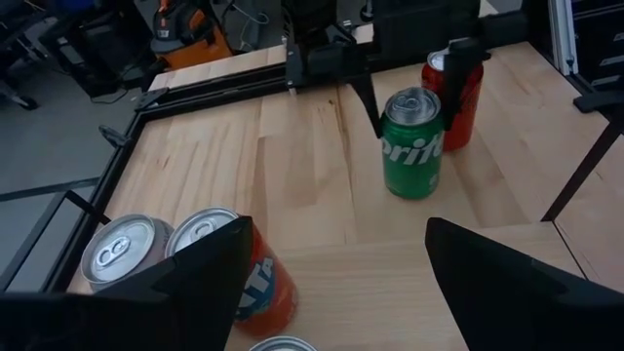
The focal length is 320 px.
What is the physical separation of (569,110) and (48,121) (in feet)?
10.987

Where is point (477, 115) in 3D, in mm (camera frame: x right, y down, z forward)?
(234, -90, 450)

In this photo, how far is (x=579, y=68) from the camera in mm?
464

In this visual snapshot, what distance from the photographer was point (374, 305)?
0.276 metres

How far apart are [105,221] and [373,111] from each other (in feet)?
0.911

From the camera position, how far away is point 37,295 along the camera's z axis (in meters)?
0.035

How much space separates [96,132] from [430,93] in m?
2.647

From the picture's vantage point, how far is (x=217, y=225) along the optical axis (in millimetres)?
214

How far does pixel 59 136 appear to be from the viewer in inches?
93.67

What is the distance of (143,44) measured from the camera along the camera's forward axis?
2595 mm

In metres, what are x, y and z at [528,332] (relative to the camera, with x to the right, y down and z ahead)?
(0.044, 0.032, 0.064)

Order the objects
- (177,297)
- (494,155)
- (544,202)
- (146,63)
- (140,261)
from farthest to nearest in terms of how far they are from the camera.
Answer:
(146,63) > (494,155) > (544,202) > (140,261) > (177,297)

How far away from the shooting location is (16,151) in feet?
7.779

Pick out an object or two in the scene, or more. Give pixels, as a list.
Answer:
- red can (466, 93)

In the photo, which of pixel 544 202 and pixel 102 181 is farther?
pixel 102 181

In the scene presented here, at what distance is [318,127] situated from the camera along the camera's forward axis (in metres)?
0.506

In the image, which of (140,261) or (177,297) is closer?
(177,297)

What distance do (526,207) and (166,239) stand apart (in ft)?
1.188
